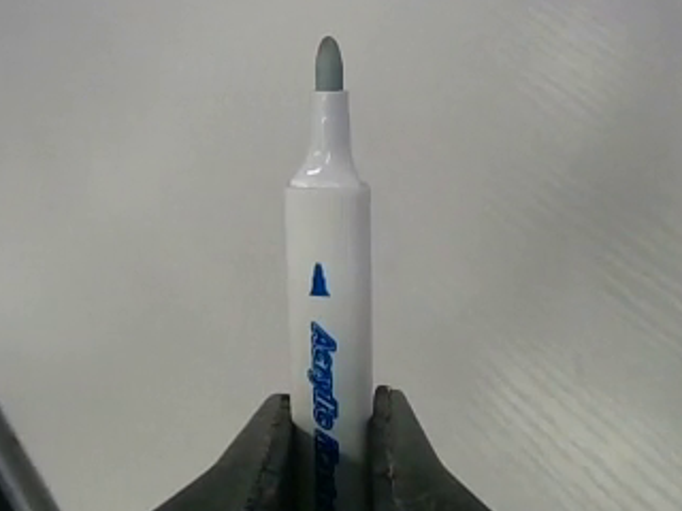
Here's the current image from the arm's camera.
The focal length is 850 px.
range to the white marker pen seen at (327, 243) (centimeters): 12.0
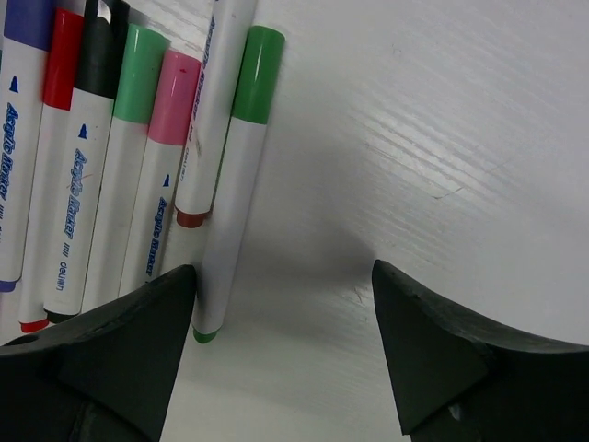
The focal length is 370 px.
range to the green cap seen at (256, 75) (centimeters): 12.7
